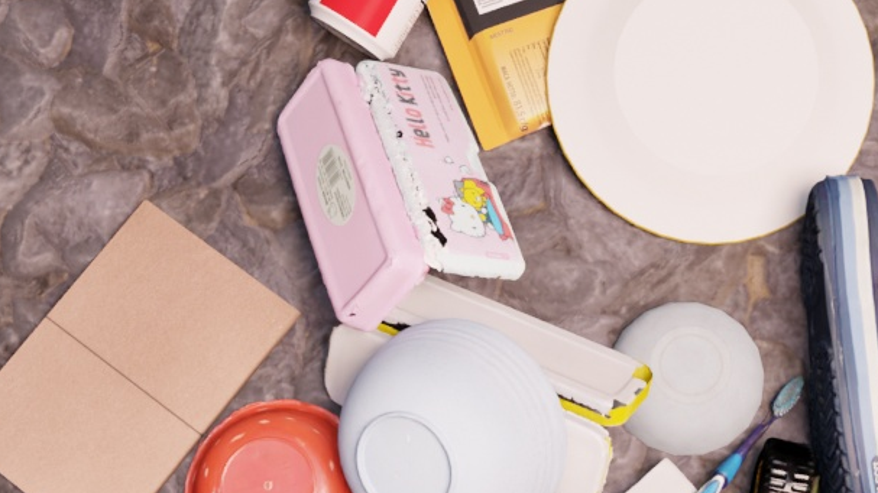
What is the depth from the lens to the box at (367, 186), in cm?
89.9
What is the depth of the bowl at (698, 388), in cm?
88.2
